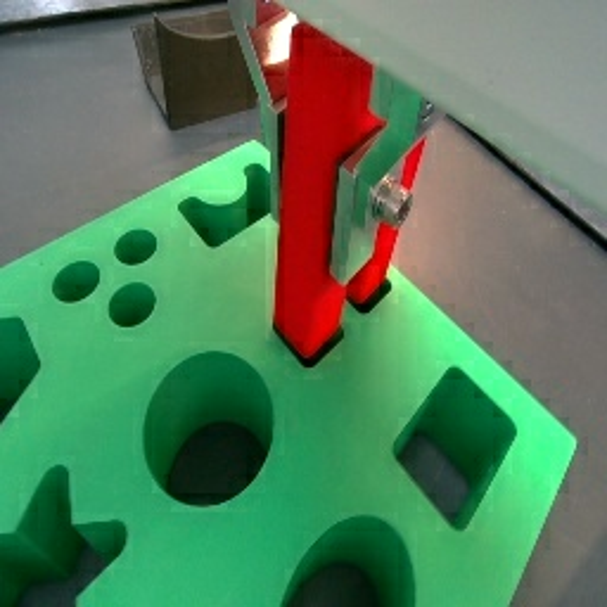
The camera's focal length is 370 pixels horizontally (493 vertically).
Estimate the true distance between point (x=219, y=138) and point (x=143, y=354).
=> 22.7 centimetres
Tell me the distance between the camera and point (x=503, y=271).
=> 28.6 centimetres
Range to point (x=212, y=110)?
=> 36.0 centimetres
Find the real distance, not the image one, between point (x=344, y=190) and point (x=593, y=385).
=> 22.5 centimetres
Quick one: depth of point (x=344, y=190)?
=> 11.6 centimetres
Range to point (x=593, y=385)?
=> 23.8 centimetres
